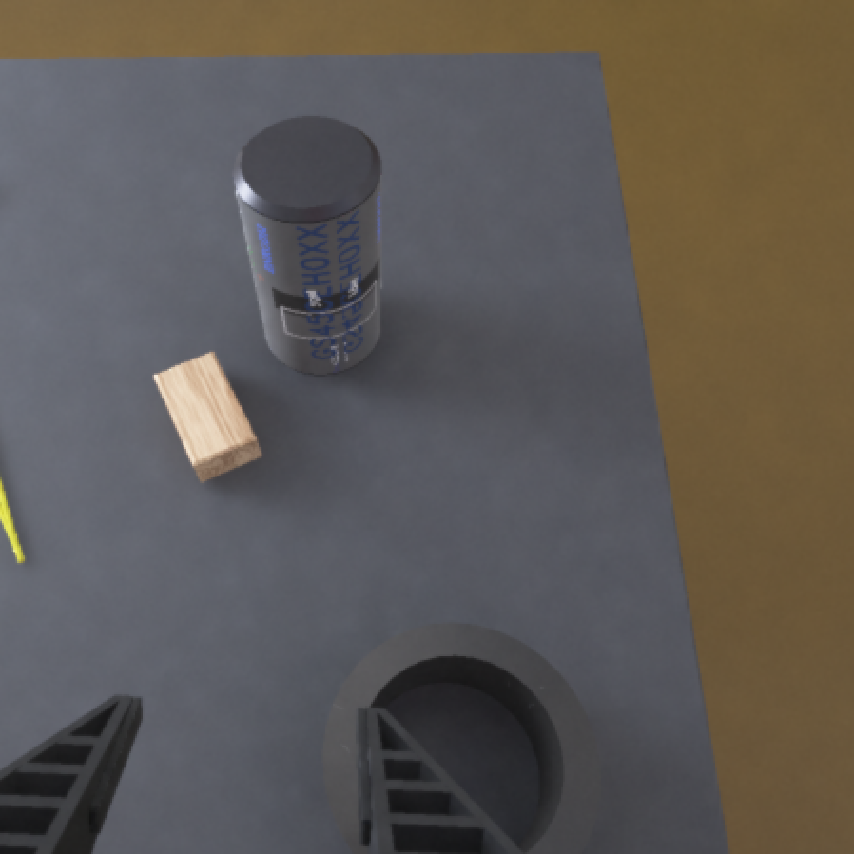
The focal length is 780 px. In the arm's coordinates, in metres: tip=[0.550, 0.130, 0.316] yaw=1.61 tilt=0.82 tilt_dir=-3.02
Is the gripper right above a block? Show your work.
Block: at (208, 417)
Spot straight below the gripper: (326, 813)
Offset right in the picture: about -0.068 m
Offset up in the picture: about 0.182 m
Picture right, in the arm's axes = (cos(yaw), sin(yaw)) = (cos(1.61), sin(1.61)) = (-0.039, 0.999)
Picture up, in the arm's axes = (-sin(yaw), cos(yaw)) = (-0.999, -0.039)
Move = offset right * picture right + offset up * picture up = -0.068 * (-0.039, 0.999) + 0.182 * (-0.999, -0.039) = (-0.179, -0.075) m
New position = tip + move = (0.550, 0.130) + (-0.179, -0.075) = (0.371, 0.055) m
Distance to move = sqrt((-0.179)^2 + (-0.075)^2) = 0.194 m
Lined up (within 0.02 m)? 0.194 >= 0.02, so no
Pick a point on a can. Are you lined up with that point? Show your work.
Can: at (314, 240)
Spot straight below the gripper: (326, 813)
Offset right in the picture: about -0.008 m
Offset up in the picture: about 0.219 m
Picture right, in the arm's axes = (cos(yaw), sin(yaw)) = (cos(1.61), sin(1.61)) = (-0.039, 0.999)
Picture up, in the arm's axes = (-sin(yaw), cos(yaw)) = (-0.999, -0.039)
Move = offset right * picture right + offset up * picture up = -0.008 * (-0.039, 0.999) + 0.219 * (-0.999, -0.039) = (-0.218, -0.017) m
New position = tip + move = (0.550, 0.130) + (-0.218, -0.017) = (0.332, 0.113) m
Distance to move = sqrt((-0.218)^2 + (-0.017)^2) = 0.219 m
Lined up (within 0.02 m)? 0.219 >= 0.02, so no
